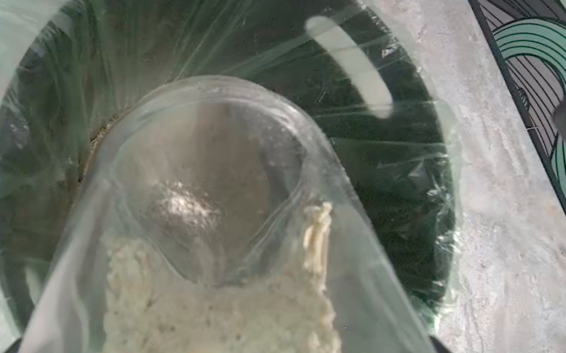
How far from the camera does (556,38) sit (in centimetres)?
60.0

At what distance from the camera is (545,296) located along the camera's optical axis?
1.872 feet

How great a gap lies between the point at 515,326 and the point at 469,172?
17.5cm

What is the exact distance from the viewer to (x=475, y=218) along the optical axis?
0.54 meters

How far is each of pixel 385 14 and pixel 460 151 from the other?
19.0cm

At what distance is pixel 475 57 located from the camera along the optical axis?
579 millimetres

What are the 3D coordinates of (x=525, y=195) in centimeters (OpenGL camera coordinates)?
(30.8, -1.8, -58.1)

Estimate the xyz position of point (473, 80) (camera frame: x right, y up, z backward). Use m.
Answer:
(0.251, 0.126, -0.572)

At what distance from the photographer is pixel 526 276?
22.18 inches

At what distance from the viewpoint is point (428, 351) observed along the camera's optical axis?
0.10 meters

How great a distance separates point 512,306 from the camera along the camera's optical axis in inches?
21.58

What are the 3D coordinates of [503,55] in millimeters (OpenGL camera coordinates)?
(337, 182, -665)

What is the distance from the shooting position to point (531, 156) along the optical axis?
0.59 m

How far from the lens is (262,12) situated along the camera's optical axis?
218 mm
